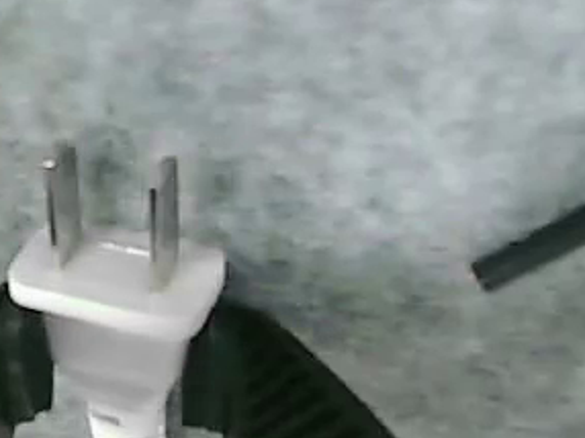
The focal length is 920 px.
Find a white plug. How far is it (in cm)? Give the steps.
Pixel: (123, 297)
Edge pixels: (9, 278), (192, 337)
Size in the image = √((192 − 9)² + (337 − 278)²) = 192 px
True size ≈ 2.2 cm
Depth = focal length × true size ÷ size in the image = 920 × 2.2 ÷ 192 = 10.5 cm
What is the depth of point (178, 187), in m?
0.107
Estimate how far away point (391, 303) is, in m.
0.110
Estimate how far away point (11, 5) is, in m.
0.099
